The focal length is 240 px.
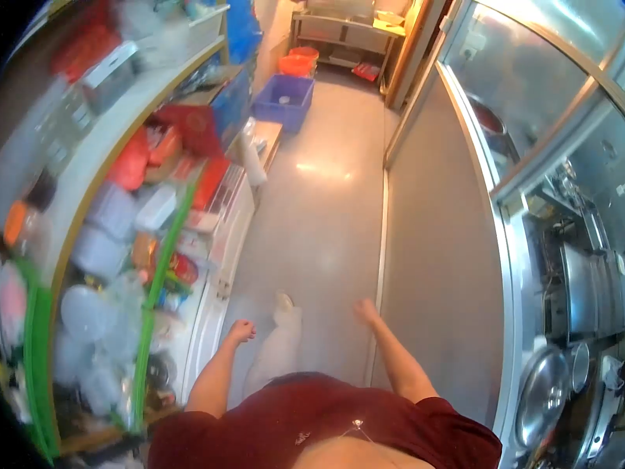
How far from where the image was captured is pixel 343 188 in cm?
170.3

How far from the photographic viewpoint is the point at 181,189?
61.2cm

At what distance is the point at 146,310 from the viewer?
1.500 feet

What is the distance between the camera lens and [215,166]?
3.129 ft

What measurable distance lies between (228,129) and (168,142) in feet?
0.688

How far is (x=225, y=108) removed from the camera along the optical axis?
1.968ft

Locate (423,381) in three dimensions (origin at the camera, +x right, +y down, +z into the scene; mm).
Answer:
(204, 283, 358)

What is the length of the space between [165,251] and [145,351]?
26.2 centimetres

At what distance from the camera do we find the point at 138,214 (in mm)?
547

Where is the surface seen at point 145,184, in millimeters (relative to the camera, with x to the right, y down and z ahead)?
(-498, -143, 574)

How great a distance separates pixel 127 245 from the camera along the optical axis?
1.735ft

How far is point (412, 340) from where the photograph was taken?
1279mm

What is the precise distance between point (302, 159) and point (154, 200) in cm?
141.1

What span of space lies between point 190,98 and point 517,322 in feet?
3.387

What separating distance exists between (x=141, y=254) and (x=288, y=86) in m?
2.114

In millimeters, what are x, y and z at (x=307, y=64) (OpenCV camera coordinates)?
(-89, -1721, 1996)

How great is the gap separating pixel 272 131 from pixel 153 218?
1.275m

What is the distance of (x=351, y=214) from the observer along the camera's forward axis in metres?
1.600
